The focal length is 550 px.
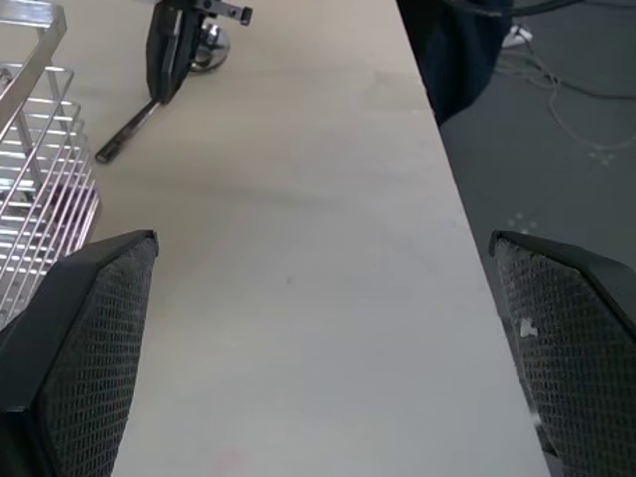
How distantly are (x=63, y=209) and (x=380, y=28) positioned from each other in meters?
0.387

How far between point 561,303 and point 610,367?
12mm

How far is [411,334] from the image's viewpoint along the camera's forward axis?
12.14 inches

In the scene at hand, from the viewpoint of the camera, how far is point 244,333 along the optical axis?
0.292 meters

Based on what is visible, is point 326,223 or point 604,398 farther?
point 326,223

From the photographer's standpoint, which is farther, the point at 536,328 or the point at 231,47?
the point at 231,47

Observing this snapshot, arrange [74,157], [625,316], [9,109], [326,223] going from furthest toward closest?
[326,223] > [74,157] > [9,109] > [625,316]

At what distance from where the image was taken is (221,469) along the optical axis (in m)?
0.246

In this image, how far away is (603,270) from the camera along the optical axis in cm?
7.9

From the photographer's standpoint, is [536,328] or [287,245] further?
[287,245]

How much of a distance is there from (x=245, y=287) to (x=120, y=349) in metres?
0.232

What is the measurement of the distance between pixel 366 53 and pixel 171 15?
0.207 metres

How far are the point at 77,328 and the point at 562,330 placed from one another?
67 mm

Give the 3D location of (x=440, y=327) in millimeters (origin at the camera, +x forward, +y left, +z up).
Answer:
(315, -67, -49)

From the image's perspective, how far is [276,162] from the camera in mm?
386

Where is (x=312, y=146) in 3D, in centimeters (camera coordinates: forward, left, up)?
(40.3, 0.5, 6.8)

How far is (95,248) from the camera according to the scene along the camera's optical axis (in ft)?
0.277

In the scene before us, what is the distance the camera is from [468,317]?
322 mm

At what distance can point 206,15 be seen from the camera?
0.374 meters

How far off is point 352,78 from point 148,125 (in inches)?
7.33

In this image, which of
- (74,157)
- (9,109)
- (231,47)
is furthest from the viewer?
(231,47)

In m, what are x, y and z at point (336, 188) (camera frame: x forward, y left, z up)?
(0.377, -0.011, 0.034)

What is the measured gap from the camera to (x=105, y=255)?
0.264 feet
